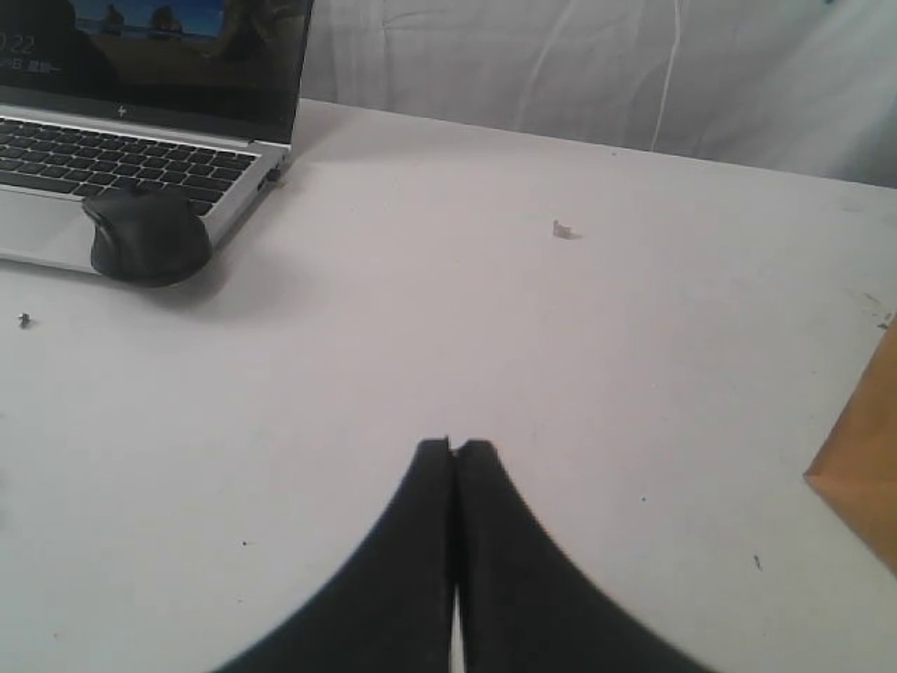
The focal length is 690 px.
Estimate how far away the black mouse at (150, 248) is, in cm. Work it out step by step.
True size ≈ 6.1 cm
Edges: (141, 189), (156, 286)
Size in the image = √((156 − 141)² + (286 − 189)²) = 98 px
Depth = focal length × true size / size in the image = 690 × 6.1 / 98 = 42.9 cm
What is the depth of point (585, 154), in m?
0.649
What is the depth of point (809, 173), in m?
0.722
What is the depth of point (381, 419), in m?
0.362
